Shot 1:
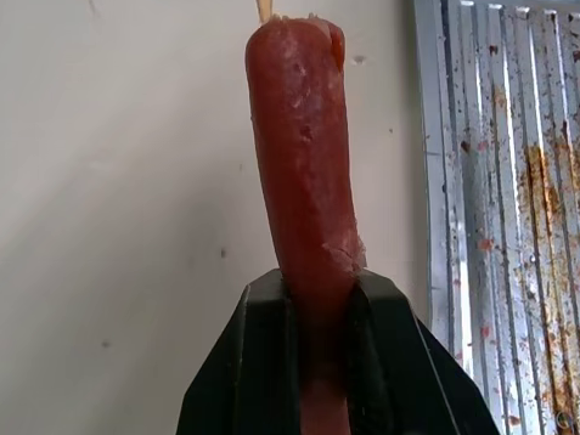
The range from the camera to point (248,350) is 6.7 cm.
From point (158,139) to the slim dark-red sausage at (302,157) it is 11.4 cm.
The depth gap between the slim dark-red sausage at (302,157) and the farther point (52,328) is 7.9 cm.
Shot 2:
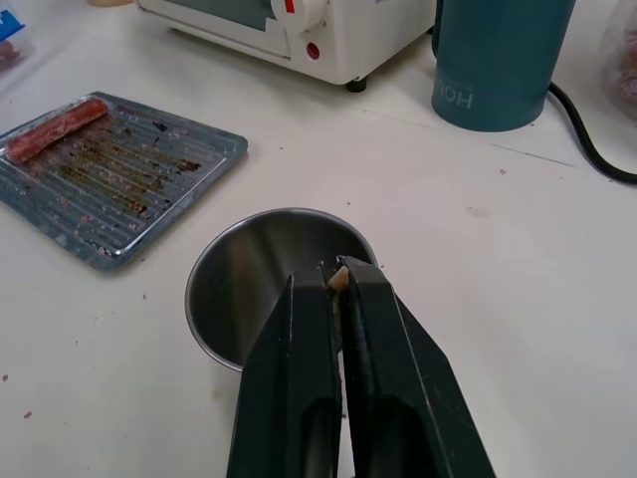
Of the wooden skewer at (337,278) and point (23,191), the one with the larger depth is point (23,191).
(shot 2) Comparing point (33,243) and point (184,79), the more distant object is point (184,79).
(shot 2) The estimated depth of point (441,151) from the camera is 28.7 cm.
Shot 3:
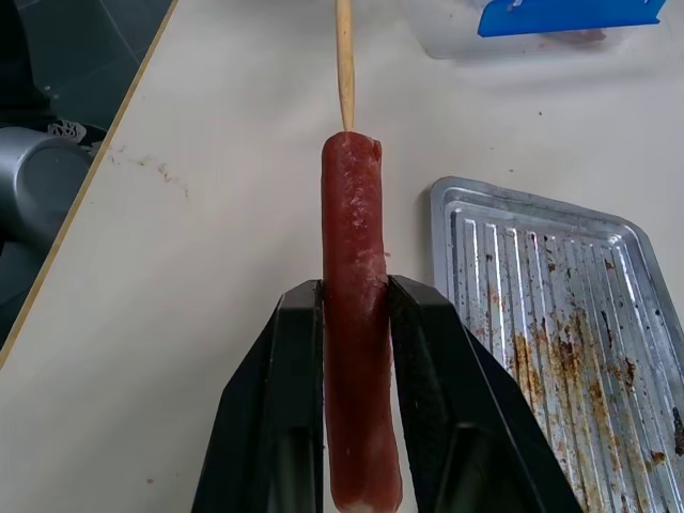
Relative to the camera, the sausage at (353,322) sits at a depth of 9.5 cm.
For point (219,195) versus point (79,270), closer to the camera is point (79,270).
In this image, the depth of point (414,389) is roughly 7.4 cm.
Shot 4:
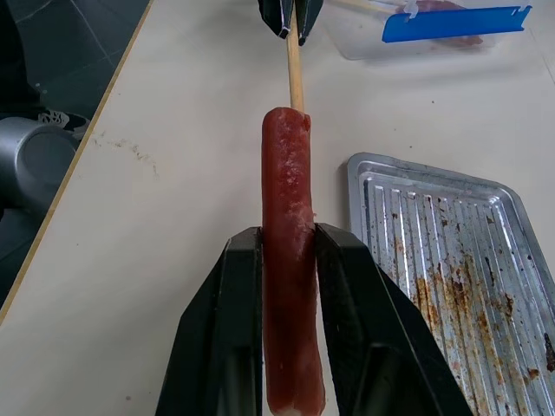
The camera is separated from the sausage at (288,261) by 9.5 cm.
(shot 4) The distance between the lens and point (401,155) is 25.8 cm.
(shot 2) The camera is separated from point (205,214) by 26.6 cm.
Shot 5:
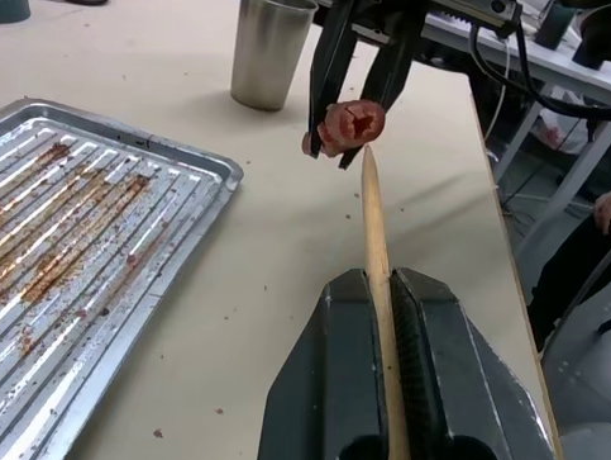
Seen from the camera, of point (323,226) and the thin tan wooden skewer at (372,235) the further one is point (323,226).
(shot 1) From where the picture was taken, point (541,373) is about 16.5 cm away.
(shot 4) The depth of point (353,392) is 6.5 cm.
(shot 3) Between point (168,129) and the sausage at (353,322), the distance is 18.7 cm.
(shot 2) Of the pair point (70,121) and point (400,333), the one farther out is point (70,121).
